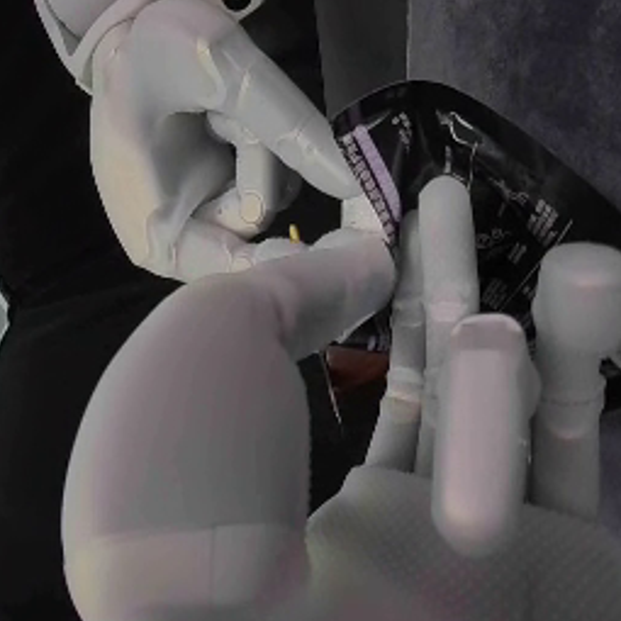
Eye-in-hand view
Input: Camera distance of the point at 580,140?
Output: 3.6 inches
Input: Camera distance of the point at 600,183?
Output: 3.5 inches
Input: Camera distance of the point at 424,57?
Output: 7.6 inches
Input: Camera distance of the point at 69,220?
Output: 40.6 inches
Input: Camera distance of the point at 532,93?
Output: 4.4 inches
Input: Camera distance of the point at 108,298?
Output: 43.5 inches
